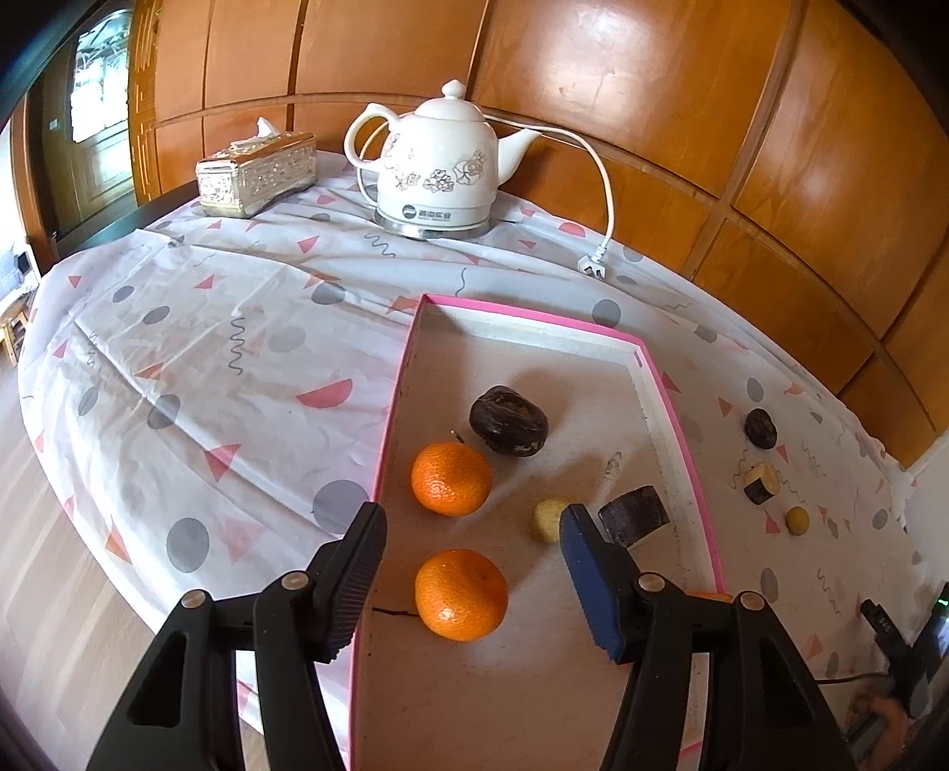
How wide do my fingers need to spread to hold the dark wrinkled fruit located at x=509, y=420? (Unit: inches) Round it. 2 inches
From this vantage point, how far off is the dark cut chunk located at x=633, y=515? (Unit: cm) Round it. 17 centimetres
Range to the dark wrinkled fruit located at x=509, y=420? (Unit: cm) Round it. 19 centimetres
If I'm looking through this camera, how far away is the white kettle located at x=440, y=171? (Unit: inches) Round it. 13 inches
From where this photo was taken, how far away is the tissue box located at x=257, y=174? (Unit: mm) 356 millimetres
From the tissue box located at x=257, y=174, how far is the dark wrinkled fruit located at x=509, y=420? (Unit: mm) 485 millimetres
